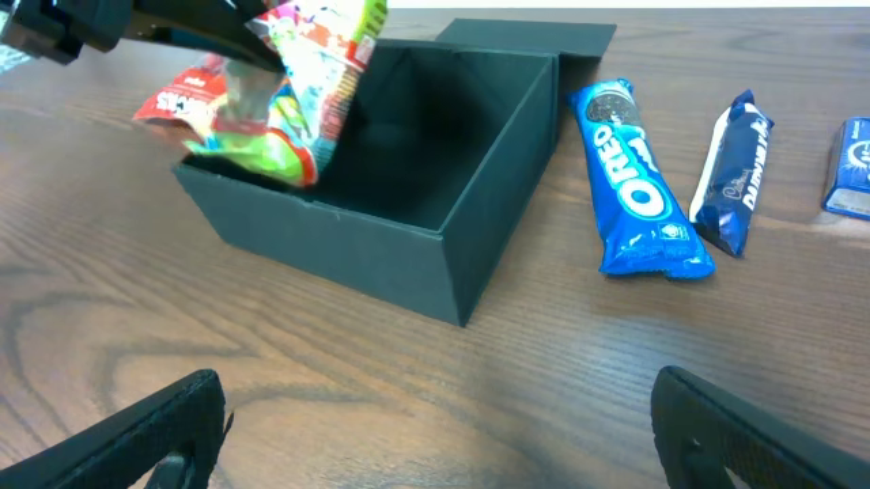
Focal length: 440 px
<question>Turning the picture 90 degrees anticlockwise into portrait, which half would hold the blue Oreo packet at 654,245, the bottom or top?</question>
<answer>top</answer>
<question>To push the Cadbury packet at 726,196 off the farther of the photo's left and right edges, which side of it do I poke, right or left?</question>
<answer>right</answer>
